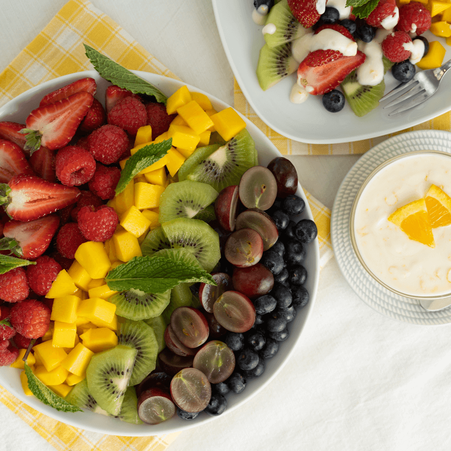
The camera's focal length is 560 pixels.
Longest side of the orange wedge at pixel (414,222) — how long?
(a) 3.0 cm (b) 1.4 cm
a
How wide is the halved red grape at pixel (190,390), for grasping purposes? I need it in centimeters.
2.1 cm.
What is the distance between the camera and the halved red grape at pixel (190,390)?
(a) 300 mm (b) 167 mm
a
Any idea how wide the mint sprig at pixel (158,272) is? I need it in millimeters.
20 mm.
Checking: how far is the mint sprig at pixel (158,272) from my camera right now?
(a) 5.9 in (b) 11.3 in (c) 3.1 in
b
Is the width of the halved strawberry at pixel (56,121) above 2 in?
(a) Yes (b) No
b
